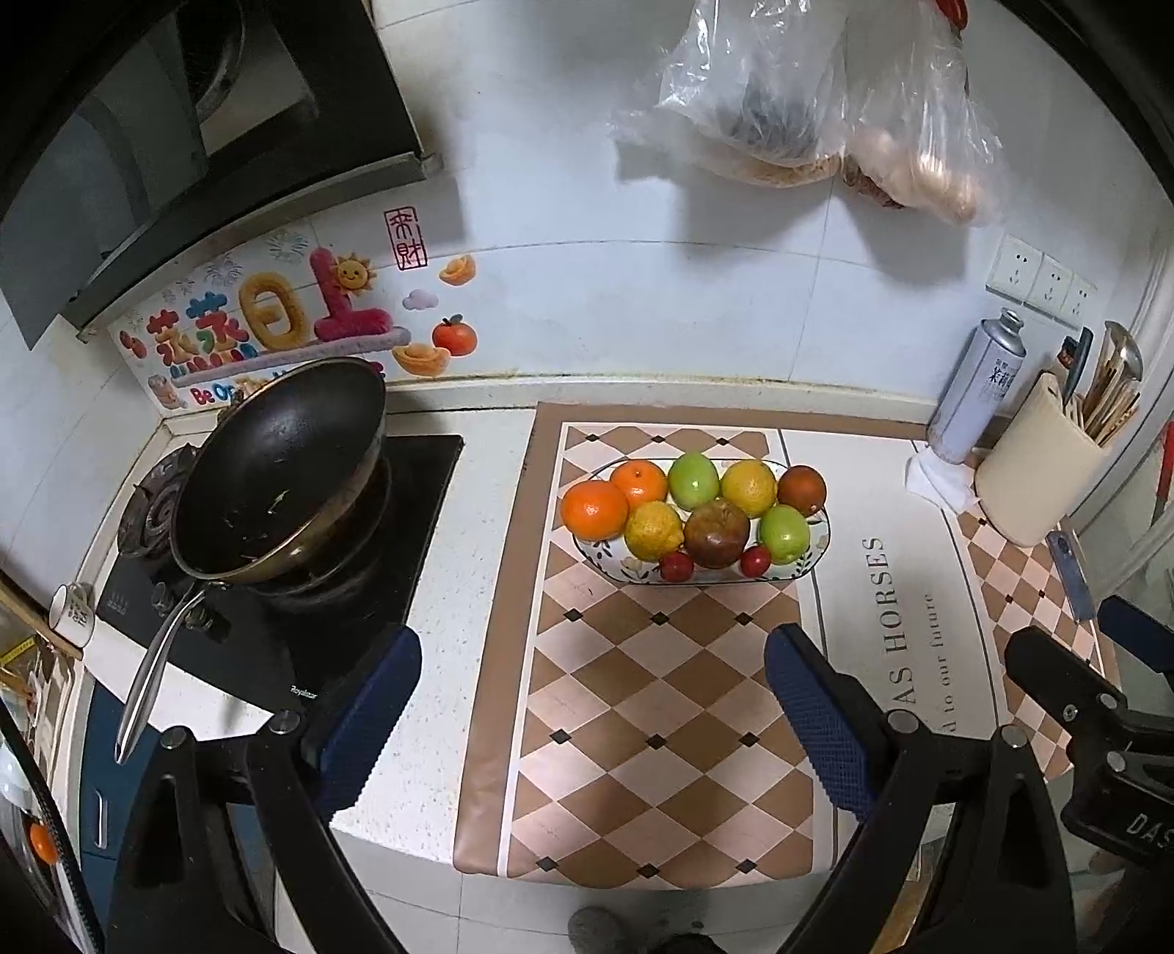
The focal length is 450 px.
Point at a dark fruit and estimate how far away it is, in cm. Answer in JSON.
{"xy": [719, 528], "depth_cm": 40.0}
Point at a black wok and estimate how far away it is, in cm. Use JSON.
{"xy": [291, 459], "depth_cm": 48.7}
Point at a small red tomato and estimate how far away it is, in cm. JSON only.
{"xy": [674, 564], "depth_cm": 40.0}
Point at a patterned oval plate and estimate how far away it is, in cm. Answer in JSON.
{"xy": [609, 558], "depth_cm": 44.6}
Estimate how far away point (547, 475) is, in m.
0.53
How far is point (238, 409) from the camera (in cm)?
45.2
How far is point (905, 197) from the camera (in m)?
0.27
